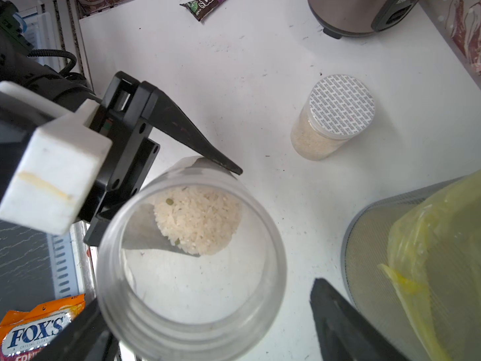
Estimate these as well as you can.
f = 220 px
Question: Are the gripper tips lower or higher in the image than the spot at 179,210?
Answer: lower

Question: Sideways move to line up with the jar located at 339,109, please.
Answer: 15.4 cm to the right

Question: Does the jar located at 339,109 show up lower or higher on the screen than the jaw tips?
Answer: higher

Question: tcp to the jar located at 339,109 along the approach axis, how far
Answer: 23.0 cm

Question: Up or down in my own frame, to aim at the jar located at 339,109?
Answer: up

